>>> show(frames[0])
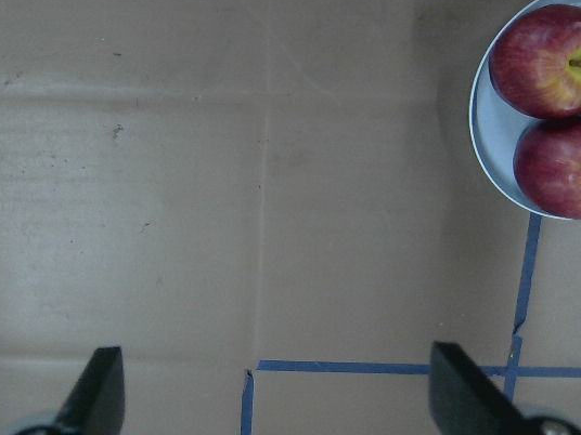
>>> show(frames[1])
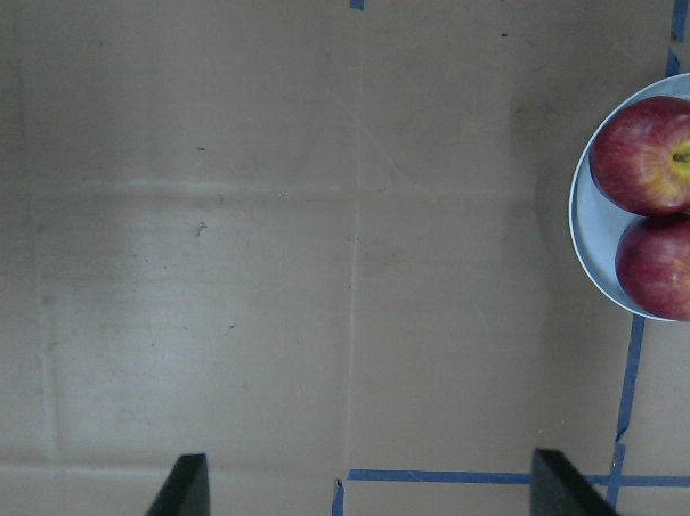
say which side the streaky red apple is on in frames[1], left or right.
right
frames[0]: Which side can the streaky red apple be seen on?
right
